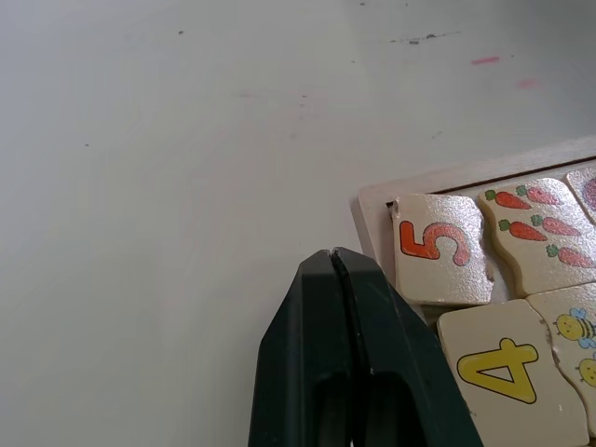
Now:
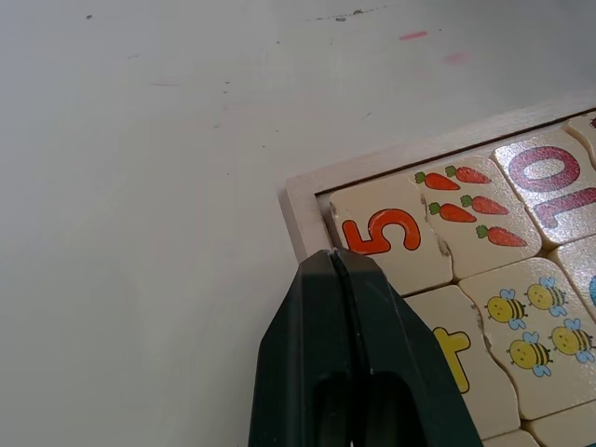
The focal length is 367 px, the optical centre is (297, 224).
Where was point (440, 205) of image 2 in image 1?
[510, 222]
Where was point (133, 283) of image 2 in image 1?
[214, 272]
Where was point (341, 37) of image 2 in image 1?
[414, 59]
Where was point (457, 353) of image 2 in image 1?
[524, 364]
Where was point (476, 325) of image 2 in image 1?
[544, 340]
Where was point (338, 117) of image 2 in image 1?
[410, 134]
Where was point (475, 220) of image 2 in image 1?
[545, 239]
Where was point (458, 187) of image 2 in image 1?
[529, 207]
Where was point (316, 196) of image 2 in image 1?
[387, 205]
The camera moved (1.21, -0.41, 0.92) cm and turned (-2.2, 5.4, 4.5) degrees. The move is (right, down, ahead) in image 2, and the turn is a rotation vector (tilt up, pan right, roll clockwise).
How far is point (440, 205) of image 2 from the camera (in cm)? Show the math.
Match in image 1: (510, 222)
Lens distortion: small
With the camera's turn undone = (510, 222) rotated by (2.2, -5.4, -4.5) degrees = (465, 194)
Shift in x = 465 − 440 = 25 px
Pixels from centre = 465 − 297 = 168 px
Depth = (focal length × move right − pixels from centre × move ahead) / shift = (367 × 1.21 − 168 × 0.92) / 25 = (444.07 − 154.56) / 25 = 289.51 / 25 = 11.6 cm
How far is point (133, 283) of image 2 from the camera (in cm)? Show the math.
Match in image 1: (214, 272)
Lens distortion: small
With the camera's turn undone = (214, 272) rotated by (2.2, -5.4, -4.5) degrees = (181, 267)
Shift in x = 181 − 133 = 48 px
Pixels from centre = 181 − 297 = -116 px
Depth = (focal length × move right − pixels from centre × move ahead) / shift = (367 × 1.21 − (-116) × 0.92) / 48 = (444.07 − (-106.72)) / 48 = 550.79 / 48 = 11.5 cm
